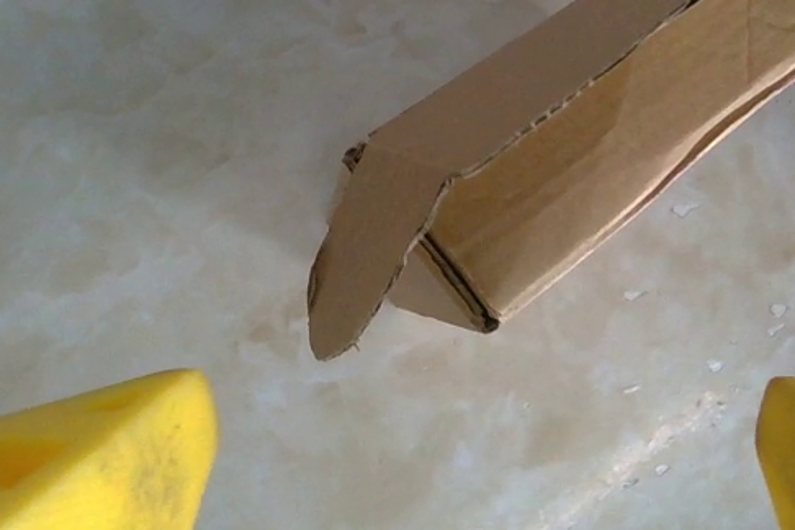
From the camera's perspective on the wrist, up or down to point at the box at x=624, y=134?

up

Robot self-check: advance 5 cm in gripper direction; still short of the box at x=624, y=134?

yes

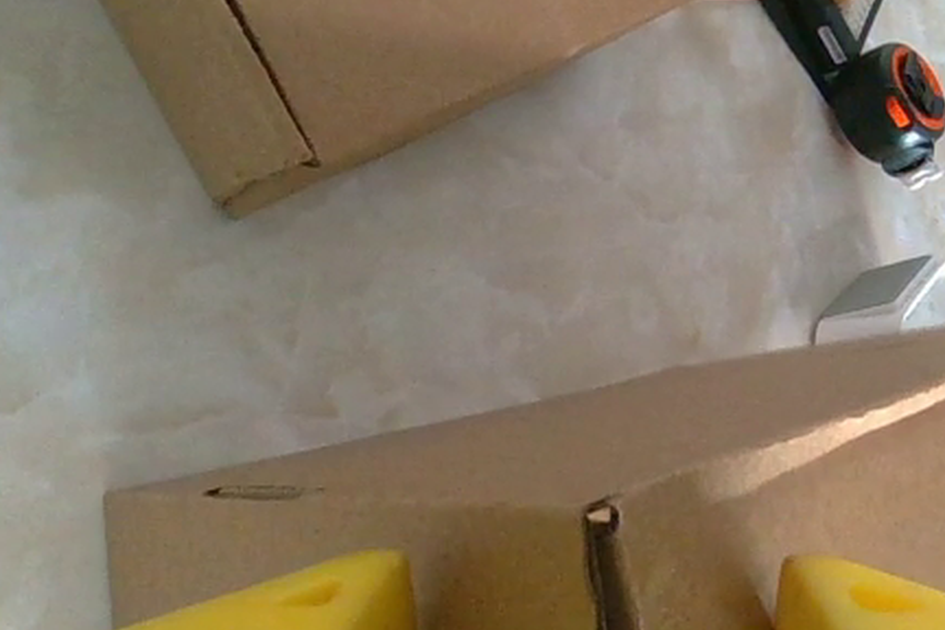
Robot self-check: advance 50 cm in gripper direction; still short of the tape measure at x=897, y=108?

no

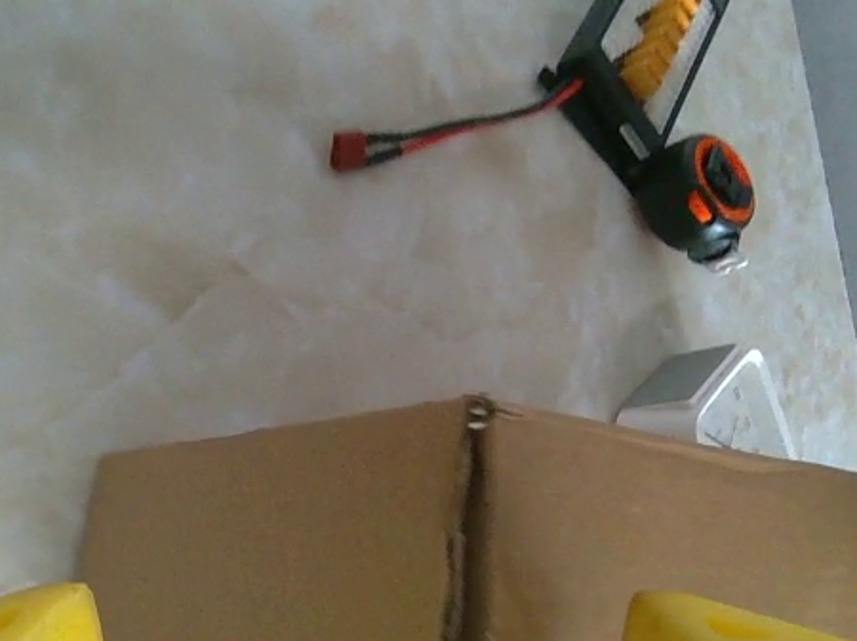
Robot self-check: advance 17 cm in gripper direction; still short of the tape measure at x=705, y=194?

yes

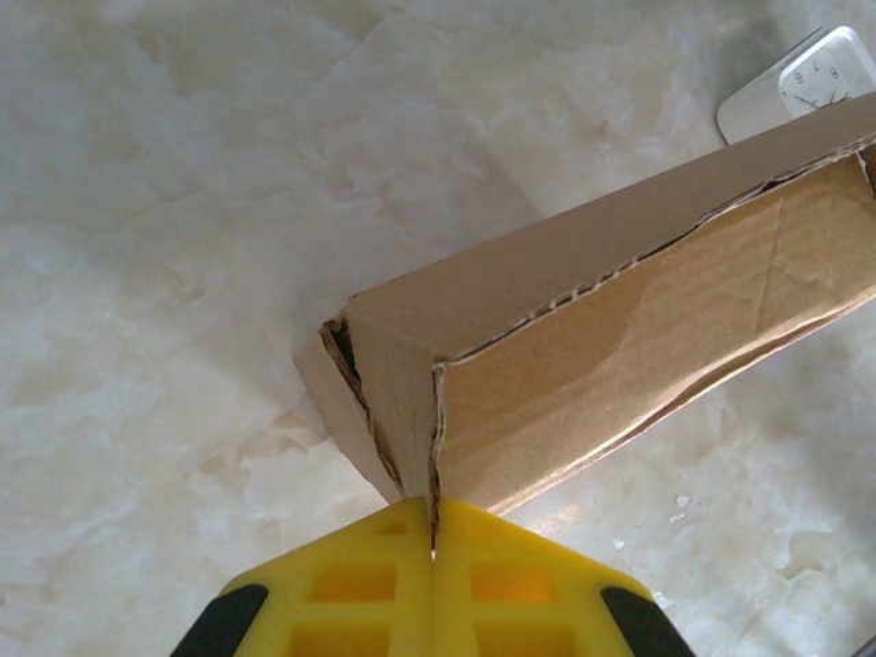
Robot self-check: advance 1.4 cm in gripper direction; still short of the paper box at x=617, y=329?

yes

